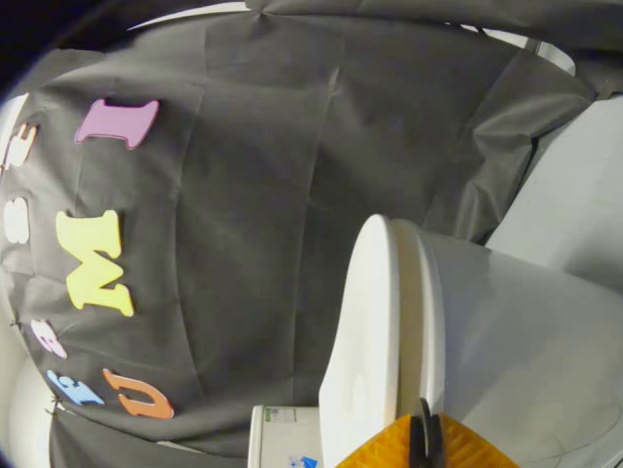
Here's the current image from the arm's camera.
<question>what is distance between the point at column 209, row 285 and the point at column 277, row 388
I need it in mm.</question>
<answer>That's roughly 549 mm.</answer>
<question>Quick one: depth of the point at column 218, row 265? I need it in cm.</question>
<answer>98.2 cm or so.</answer>
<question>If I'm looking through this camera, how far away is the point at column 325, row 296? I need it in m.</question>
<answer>Looks like 1.033 m.</answer>
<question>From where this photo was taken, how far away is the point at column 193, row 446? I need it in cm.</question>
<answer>Looks like 120.2 cm.</answer>
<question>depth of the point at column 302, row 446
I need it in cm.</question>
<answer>I'd say 46.3 cm.</answer>
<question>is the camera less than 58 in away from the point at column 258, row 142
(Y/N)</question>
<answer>Y.</answer>
